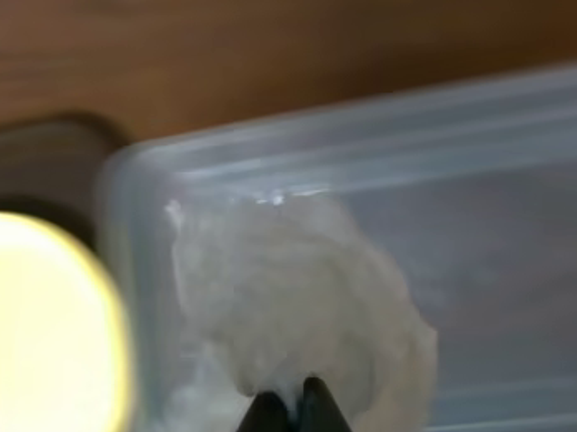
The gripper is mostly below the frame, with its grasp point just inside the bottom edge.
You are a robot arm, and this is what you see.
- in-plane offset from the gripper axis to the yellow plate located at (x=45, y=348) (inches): left by 5, down by 5
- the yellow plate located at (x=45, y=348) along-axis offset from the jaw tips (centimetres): 17
